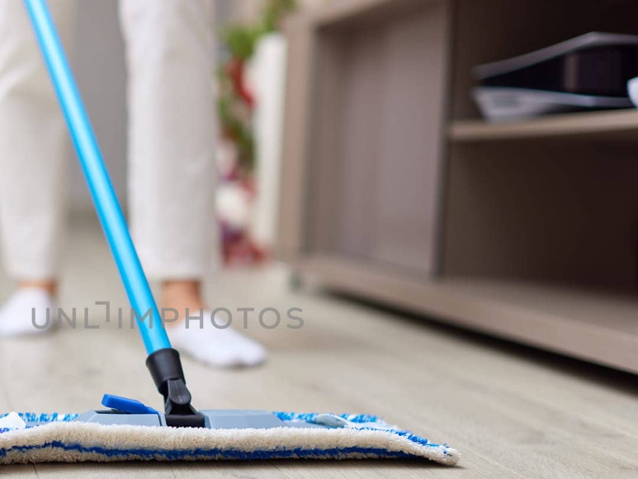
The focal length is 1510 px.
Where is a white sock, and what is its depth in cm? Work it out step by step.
Position in the image: (215, 345)
Edges: (168, 330), (266, 358)
Size in the image = √((266 - 168)² + (358 - 330)²) = 102 px
Real size ≈ 11.1 cm
Distance from the camera = focal length × real size / size in the image = 1510 × 11.1 / 102 = 164.3 cm
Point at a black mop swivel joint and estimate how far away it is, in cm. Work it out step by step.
Position in the image: (173, 389)
Edges: (158, 350), (189, 427)
Size in the image = √((189 - 158)² + (427 - 350)²) = 83 px
Real size ≈ 6.8 cm
Distance from the camera = focal length × real size / size in the image = 1510 × 6.8 / 83 = 123.7 cm
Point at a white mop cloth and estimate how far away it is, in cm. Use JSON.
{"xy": [155, 443], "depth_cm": 117.9}
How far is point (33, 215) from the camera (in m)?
1.881
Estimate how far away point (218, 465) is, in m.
1.218
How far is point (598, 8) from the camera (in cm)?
191.5
